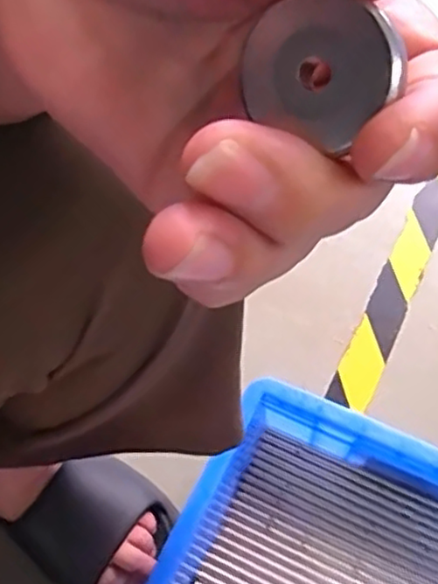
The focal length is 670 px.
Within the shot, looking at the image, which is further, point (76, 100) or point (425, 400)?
point (425, 400)

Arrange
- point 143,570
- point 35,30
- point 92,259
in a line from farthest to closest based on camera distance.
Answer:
point 143,570 → point 92,259 → point 35,30

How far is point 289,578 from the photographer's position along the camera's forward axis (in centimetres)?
56.1

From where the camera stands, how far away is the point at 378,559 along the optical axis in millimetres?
560

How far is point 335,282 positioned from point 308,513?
0.26 m

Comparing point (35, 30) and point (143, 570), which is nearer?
point (35, 30)

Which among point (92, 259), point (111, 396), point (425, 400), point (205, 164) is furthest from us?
point (425, 400)

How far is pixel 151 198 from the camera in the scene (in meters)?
0.18

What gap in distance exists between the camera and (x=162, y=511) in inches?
22.74

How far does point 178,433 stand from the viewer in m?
0.46

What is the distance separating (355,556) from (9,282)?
41.5cm

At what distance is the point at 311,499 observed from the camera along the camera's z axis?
1.927ft

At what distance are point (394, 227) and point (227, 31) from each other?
2.112 feet

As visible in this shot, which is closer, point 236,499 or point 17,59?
point 17,59

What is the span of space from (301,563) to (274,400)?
0.447 ft

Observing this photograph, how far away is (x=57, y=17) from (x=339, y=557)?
51.4cm

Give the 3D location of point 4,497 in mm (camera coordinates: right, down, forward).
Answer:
(-162, 156, 529)

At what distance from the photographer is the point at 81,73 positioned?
0.548 feet

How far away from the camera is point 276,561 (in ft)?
1.86

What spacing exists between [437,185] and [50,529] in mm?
558

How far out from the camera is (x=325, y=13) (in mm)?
110

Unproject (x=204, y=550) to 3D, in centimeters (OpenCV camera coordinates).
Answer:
(-1.1, 21.5, 56.9)

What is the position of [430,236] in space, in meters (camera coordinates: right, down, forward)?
(0.253, -0.067, 0.779)
